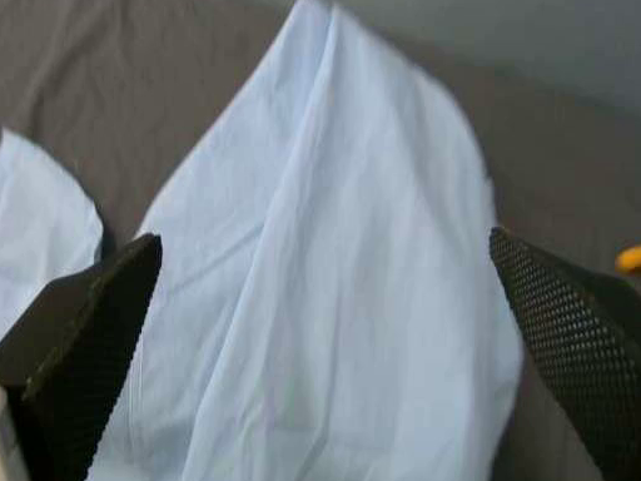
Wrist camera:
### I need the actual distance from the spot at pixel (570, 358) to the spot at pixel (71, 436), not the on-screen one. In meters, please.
0.106

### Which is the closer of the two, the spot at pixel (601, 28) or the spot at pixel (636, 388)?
spot at pixel (636, 388)

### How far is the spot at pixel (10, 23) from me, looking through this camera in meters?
0.457

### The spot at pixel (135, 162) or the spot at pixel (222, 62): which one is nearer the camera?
spot at pixel (135, 162)

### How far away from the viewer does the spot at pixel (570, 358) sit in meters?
0.093

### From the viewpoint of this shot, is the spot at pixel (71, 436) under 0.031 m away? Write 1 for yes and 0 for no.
0

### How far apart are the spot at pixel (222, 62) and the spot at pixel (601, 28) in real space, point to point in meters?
0.367

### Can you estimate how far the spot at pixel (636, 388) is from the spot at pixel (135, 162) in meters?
0.371

